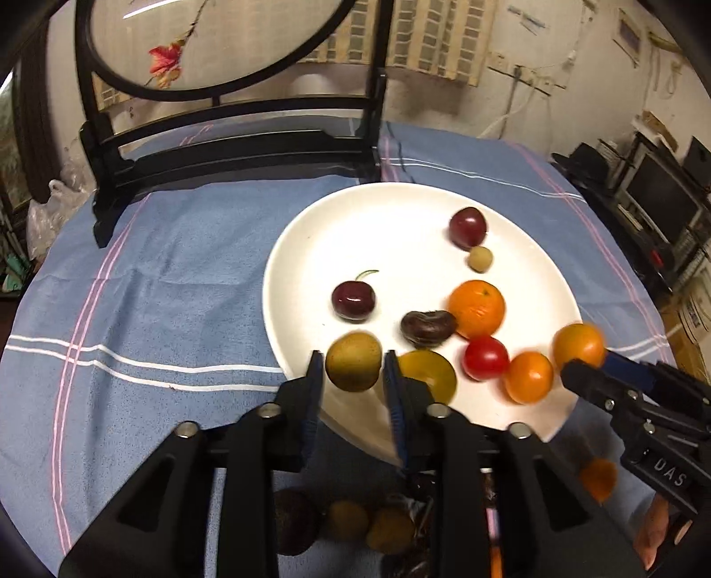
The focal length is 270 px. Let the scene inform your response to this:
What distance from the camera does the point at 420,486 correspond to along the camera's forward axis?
0.112 m

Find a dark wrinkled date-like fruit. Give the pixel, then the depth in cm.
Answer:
(426, 328), 15.9 cm

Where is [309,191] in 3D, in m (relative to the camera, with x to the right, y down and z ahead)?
(-0.048, -0.113, 0.293)

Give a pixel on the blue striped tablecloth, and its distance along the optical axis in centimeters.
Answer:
[177, 267], 21.0 centimeters

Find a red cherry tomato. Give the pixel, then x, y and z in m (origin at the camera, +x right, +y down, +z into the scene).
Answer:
(485, 358), at (0.083, 0.041, 0.151)

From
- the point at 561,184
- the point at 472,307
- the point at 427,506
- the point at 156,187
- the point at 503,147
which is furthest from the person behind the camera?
the point at 503,147

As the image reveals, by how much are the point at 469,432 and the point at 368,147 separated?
0.287 meters

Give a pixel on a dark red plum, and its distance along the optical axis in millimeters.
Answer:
[466, 227], 228 millimeters

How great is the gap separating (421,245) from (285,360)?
0.546 feet

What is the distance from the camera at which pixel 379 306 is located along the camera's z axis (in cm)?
20.0

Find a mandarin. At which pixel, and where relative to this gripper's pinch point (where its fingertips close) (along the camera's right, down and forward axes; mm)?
(477, 307), offset (83, -24, 37)

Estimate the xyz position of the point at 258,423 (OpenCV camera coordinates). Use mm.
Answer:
(-27, 37, 68)

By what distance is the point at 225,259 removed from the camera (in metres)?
0.222

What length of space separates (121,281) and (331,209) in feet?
0.679

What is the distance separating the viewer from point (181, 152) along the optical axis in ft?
0.799

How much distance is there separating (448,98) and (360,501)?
1.110 metres

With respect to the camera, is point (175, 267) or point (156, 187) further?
point (156, 187)

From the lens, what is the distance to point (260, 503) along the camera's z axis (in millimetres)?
41

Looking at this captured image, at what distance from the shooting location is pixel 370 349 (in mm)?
113

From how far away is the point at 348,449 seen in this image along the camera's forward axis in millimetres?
140

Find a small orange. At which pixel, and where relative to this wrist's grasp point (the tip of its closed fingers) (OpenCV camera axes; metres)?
[529,377], offset (0.108, 0.017, 0.004)

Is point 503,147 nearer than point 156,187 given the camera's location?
No

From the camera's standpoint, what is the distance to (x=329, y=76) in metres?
0.700
